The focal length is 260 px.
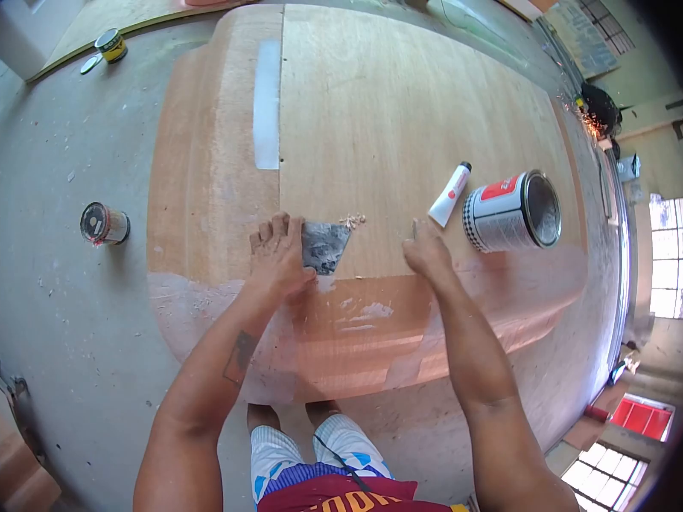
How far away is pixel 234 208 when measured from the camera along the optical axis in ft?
1.496

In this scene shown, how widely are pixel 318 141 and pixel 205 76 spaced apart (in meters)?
0.389

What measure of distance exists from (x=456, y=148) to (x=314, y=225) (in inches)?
16.88

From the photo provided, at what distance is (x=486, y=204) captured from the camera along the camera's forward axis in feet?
1.670

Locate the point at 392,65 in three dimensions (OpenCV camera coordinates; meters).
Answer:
(0.149, -0.504, 0.554)

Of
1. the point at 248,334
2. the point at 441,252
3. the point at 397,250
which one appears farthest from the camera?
the point at 397,250

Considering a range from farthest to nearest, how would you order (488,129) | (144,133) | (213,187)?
(144,133) > (488,129) > (213,187)

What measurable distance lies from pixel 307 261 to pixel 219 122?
34.6cm

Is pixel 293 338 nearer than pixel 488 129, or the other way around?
pixel 293 338

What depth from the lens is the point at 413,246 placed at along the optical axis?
426mm

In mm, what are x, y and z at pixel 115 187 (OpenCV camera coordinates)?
(-1046, -325, 854)

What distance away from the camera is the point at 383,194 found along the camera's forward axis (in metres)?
0.534

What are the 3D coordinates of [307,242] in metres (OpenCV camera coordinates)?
(-0.063, -0.025, 0.490)

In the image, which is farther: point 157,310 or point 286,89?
point 157,310

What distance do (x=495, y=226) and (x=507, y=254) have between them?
187 mm

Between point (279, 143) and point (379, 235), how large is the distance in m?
0.274

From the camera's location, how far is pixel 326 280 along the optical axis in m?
0.499

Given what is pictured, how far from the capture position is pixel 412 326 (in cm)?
55.3

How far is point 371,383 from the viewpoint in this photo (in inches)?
28.72

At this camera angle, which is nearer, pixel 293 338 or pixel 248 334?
pixel 248 334

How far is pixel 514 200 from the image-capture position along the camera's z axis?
421mm

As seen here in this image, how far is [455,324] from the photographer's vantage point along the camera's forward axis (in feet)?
1.133

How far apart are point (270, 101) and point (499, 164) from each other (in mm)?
643
